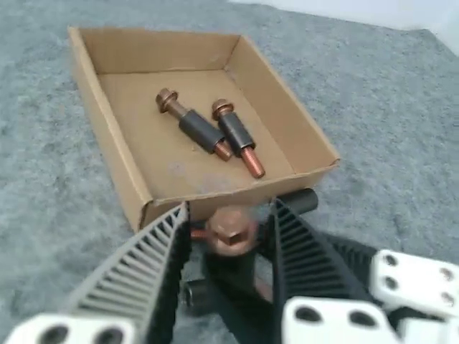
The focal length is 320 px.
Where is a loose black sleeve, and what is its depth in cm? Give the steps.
Pixel: (300, 201)
Endpoints: (295, 191), (302, 213)
Size in pixels = sqrt((302 - 295)^2 + (213 - 191)^2) = 23 px
Physical size: about 1.6 cm
Depth = focal length * physical size / size in pixels = 320 * 1.6 / 23 = 22.3 cm
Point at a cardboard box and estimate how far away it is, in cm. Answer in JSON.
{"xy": [108, 136], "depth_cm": 18.2}
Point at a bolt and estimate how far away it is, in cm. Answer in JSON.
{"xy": [231, 233], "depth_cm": 12.1}
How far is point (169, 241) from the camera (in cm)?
10.5
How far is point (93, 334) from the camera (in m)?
0.067
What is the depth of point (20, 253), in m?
0.154
